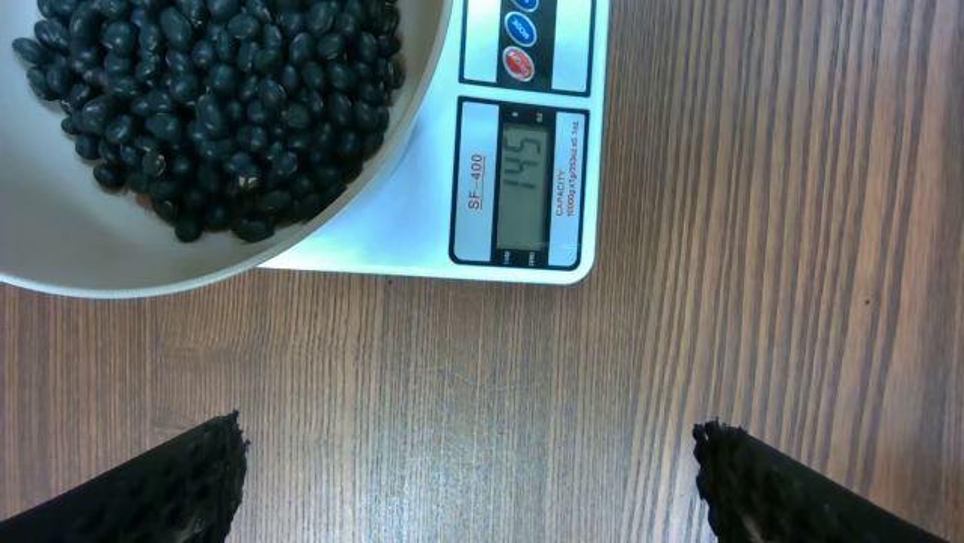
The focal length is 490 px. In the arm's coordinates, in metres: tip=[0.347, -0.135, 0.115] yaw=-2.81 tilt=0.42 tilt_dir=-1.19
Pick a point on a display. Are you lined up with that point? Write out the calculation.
Display: pixel (523, 190)
Where the gripper would land: (485, 339)
Offset right in the picture ≈ 0.015 m
Offset up in the picture ≈ 0.064 m
Picture right, in the arm's axes = (cos(yaw), sin(yaw)) = (cos(-2.81), sin(-2.81)) = (-0.946, -0.326)
Picture up, in the arm's axes = (-sin(yaw), cos(yaw)) = (0.326, -0.946)
Move = offset right · picture right + offset up · picture up = 0.015 · (-0.946, -0.326) + 0.064 · (0.326, -0.946) = (0.007, -0.065) m
Target = tip + move = (0.347, -0.135) + (0.007, -0.065) = (0.354, -0.200) m
Distance to move = √(0.007² + (-0.065)²) = 0.065 m
Lined up (within 0.02 m)? 0.065 ≥ 0.02, so no
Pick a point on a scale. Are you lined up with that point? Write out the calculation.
Scale: pixel (479, 213)
Where the gripper would land: (485, 339)
Offset right in the picture ≈ -0.004 m
Offset up in the picture ≈ 0.054 m
Picture right, in the arm's axes = (cos(yaw), sin(yaw)) = (cos(-2.81), sin(-2.81)) = (-0.946, -0.326)
Picture up, in the arm's axes = (-sin(yaw), cos(yaw)) = (0.326, -0.946)
Move = offset right · picture right + offset up · picture up = -0.004 · (-0.946, -0.326) + 0.054 · (0.326, -0.946) = (0.021, -0.050) m
Target = tip + move = (0.347, -0.135) + (0.021, -0.050) = (0.368, -0.185) m
Distance to move = √(0.021² + (-0.050)²) = 0.054 m
Lined up (within 0.02 m)? 0.054 ≥ 0.02, so no
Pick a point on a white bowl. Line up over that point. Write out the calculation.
White bowl: pixel (88, 248)
Where the gripper would land: (485, 339)
Offset right in the picture ≈ -0.118 m
Offset up in the picture ≈ 0.038 m
Picture right, in the arm's axes = (cos(yaw), sin(yaw)) = (cos(-2.81), sin(-2.81)) = (-0.946, -0.326)
Picture up, in the arm's axes = (-sin(yaw), cos(yaw)) = (0.326, -0.946)
Move = offset right · picture right + offset up · picture up = -0.118 · (-0.946, -0.326) + 0.038 · (0.326, -0.946) = (0.124, 0.003) m
Target = tip + move = (0.347, -0.135) + (0.124, 0.003) = (0.471, -0.132) m
Distance to move = √(0.124² + 0.003²) = 0.124 m
Lined up already (within 0.02 m)? 0.124 ≥ 0.02, so no
